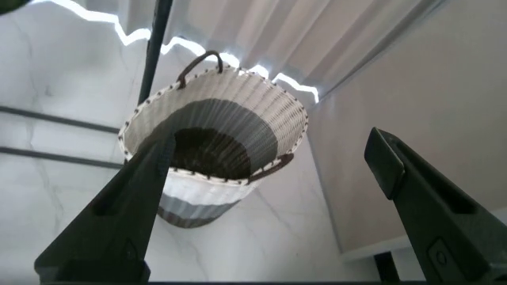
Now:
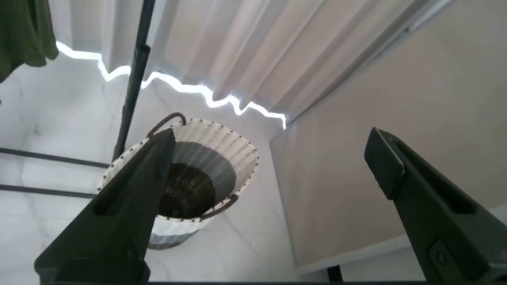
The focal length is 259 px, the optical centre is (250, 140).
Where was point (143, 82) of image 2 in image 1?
[164, 46]
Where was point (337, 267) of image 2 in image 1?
[388, 254]
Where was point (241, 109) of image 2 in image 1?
[270, 79]
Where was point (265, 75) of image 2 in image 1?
[300, 38]
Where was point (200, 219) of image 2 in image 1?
[248, 181]
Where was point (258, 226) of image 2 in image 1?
[296, 206]
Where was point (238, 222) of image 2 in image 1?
[273, 201]
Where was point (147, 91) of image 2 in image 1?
[168, 56]
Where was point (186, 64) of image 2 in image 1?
[211, 27]
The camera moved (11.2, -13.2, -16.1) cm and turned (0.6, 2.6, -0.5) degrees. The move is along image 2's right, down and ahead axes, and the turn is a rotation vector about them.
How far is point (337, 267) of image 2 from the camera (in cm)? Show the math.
Same point in image 1: (388, 254)
Lens distortion: small
Corrected for the turn = (388, 254) rotated by (-0.6, -2.6, 0.5) degrees = (373, 256)
Parallax in x = 373 - 337 = 36 px
Pixels from centre = 373 - 250 = 123 px
Depth = (focal length · move right - pixels from centre · move ahead) / parallax = (259 · 11.2 - 123 · (-16.1)) / 36 = (2900.8 - (-1980.3)) / 36 = 4881.1 / 36 = 135.6 cm
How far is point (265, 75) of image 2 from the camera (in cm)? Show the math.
Same point in image 1: (300, 38)
Lens distortion: small
Corrected for the turn = (300, 38) rotated by (-0.6, -2.6, 0.5) degrees = (289, 42)
Parallax in y = 42 - 75 = -33 px
Pixels from centre = 42 - 140 = -98 px
Depth = (focal length · move down - pixels from centre · move ahead) / parallax = (259 · (-13.2) - (-98) · (-16.1)) / (-33) = (-3418.8 - 1577.8) / (-33) = -4996.6 / (-33) = 151.4 cm
